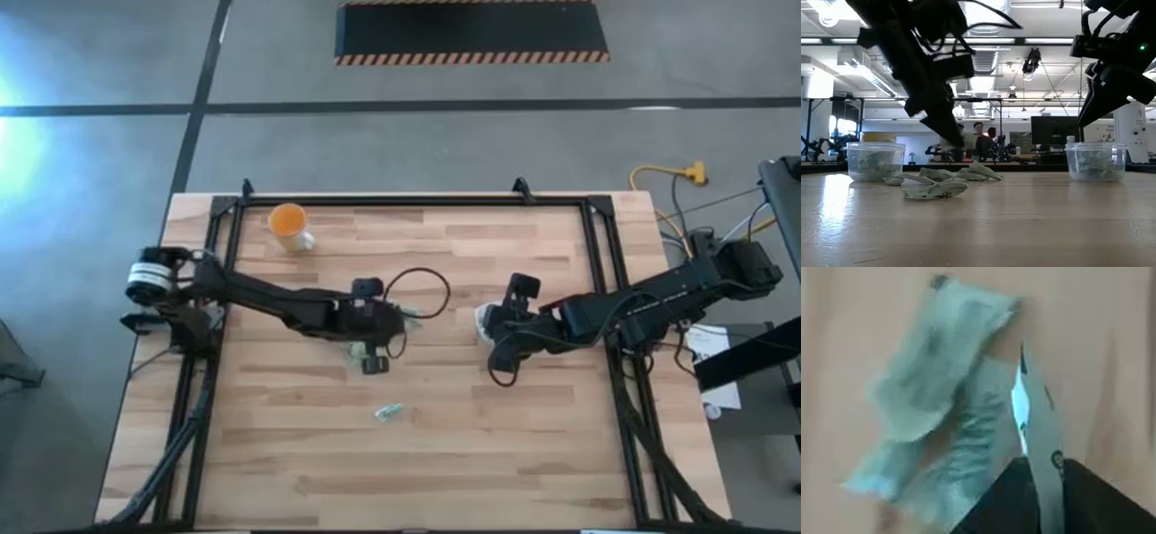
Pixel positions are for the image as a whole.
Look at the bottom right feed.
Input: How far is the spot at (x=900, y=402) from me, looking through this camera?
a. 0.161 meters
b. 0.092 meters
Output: a
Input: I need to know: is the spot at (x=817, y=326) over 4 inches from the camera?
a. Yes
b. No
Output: a
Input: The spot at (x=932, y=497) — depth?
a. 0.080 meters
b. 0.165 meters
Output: b
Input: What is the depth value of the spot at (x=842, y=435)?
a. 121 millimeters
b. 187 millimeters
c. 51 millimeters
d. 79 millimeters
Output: b
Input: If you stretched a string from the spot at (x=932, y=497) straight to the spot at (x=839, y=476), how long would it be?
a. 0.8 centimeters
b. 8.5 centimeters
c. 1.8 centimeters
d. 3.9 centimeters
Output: d
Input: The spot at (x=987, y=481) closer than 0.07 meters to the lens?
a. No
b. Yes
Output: a
